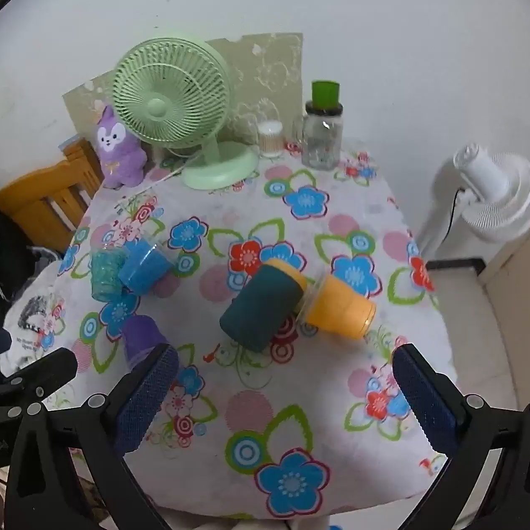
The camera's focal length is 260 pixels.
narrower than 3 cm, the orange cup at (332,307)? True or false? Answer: false
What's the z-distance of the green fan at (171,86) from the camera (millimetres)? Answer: Around 269 mm.
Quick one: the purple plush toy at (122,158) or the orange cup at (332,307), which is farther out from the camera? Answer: The purple plush toy sits farther back.
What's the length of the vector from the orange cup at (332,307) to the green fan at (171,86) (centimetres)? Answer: I get 37.0 cm.
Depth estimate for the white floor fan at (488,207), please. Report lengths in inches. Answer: Close to 20.5 in.
